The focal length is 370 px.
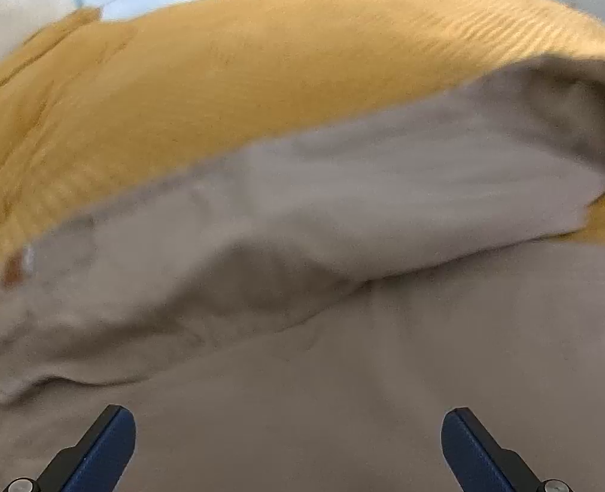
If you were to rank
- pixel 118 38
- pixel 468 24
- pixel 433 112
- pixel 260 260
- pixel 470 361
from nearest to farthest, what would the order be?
pixel 470 361 < pixel 260 260 < pixel 433 112 < pixel 468 24 < pixel 118 38

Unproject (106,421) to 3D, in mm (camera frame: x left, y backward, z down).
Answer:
(57, -88, 49)

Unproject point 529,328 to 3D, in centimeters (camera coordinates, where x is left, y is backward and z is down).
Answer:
(-14.2, -19.7, 4.5)

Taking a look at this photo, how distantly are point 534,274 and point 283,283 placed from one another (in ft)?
0.58

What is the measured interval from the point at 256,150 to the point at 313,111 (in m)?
0.10

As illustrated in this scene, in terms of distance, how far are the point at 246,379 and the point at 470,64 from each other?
0.51 m

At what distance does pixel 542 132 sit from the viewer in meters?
0.32

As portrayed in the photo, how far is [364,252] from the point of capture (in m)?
0.25

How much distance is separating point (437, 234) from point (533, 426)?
14.0cm

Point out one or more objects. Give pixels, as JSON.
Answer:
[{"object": "yellow bedspread", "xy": [172, 106]}, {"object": "small brown label", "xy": [14, 271]}]

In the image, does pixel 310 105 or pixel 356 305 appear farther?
pixel 310 105

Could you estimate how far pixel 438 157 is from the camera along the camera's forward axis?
310mm

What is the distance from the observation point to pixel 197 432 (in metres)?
0.19

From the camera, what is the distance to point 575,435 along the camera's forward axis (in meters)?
0.14

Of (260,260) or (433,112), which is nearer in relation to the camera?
(260,260)

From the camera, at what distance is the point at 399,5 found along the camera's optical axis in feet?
2.39

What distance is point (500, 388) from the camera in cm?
17.7

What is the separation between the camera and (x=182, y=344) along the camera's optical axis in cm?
23.6
